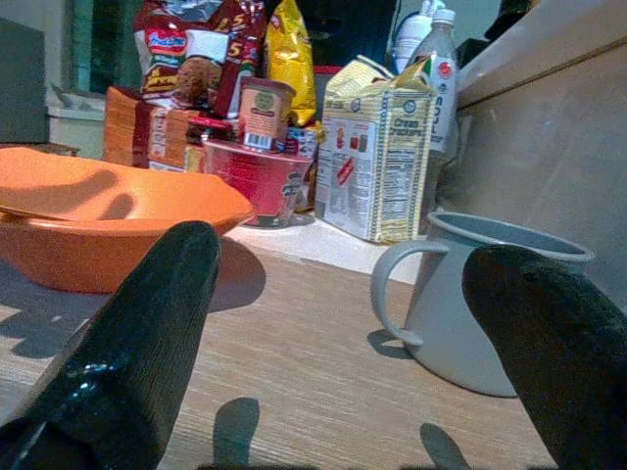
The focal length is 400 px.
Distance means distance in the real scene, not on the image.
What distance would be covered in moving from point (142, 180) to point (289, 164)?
0.538ft

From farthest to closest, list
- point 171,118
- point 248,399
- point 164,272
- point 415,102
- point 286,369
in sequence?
1. point 171,118
2. point 415,102
3. point 286,369
4. point 248,399
5. point 164,272

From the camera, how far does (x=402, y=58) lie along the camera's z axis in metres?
0.664

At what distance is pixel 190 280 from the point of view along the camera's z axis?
79mm

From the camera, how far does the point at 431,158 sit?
0.532 metres

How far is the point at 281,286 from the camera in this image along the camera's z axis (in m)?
0.291

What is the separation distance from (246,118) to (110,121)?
27.6 centimetres

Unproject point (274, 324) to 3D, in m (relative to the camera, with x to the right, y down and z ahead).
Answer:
(-0.024, 0.056, 0.233)

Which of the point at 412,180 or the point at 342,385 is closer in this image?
the point at 342,385

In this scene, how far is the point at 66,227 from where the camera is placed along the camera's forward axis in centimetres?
16.1

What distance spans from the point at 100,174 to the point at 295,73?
329 mm

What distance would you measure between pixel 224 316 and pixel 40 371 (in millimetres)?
92

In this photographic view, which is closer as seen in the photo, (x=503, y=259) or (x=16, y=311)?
(x=503, y=259)

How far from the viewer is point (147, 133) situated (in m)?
0.583

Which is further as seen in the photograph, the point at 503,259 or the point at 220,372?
the point at 220,372

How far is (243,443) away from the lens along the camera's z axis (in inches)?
5.71

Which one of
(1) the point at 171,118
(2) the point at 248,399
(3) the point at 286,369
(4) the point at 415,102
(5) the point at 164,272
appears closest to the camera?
(5) the point at 164,272

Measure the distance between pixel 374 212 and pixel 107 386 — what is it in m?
0.425

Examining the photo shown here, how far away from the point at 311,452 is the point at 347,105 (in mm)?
404

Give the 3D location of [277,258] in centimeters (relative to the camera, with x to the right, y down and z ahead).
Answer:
(-3.4, 2.5, 35.6)

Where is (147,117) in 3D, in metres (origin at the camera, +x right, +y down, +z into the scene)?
(-0.246, -0.166, 0.577)

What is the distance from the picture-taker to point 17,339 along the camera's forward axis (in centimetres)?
17.7

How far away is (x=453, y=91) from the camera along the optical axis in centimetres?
51.5
